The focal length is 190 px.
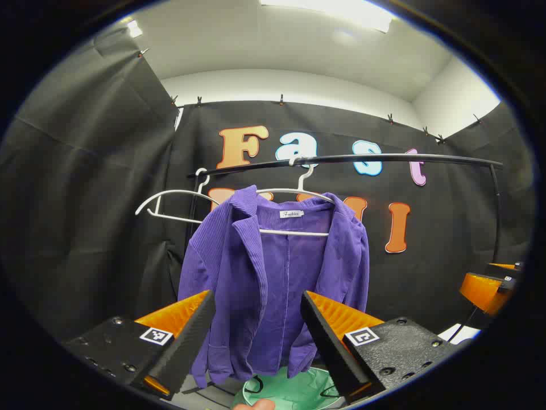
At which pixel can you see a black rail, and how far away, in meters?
(353, 158), 0.338 meters

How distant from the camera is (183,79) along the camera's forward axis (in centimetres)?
137.2

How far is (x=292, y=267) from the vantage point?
36.5cm

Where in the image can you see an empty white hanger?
[165, 208]

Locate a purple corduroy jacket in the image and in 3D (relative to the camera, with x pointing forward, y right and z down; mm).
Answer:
(273,267), at (350, 2, 145)

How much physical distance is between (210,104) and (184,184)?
624 millimetres

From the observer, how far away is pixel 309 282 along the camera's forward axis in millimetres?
365

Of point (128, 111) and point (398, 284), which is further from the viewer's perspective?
point (398, 284)

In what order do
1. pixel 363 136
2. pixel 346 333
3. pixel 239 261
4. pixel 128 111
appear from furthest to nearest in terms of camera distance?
1. pixel 363 136
2. pixel 128 111
3. pixel 239 261
4. pixel 346 333

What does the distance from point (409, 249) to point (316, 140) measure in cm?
81.7

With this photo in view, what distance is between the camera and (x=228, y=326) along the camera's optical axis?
0.872 ft

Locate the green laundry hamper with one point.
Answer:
[295,391]

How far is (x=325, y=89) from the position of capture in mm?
1358

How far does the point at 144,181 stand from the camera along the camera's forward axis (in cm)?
69.6

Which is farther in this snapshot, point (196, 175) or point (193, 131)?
point (193, 131)

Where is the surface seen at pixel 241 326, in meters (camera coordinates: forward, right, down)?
(0.254, -0.052, 0.245)

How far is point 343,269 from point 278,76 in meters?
1.954

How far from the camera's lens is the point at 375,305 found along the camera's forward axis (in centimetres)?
70.5

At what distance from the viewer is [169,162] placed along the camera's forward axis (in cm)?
88.4

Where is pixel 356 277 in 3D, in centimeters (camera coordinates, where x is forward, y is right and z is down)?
(34.1, 18.7, 17.9)

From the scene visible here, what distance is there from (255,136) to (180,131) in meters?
0.486
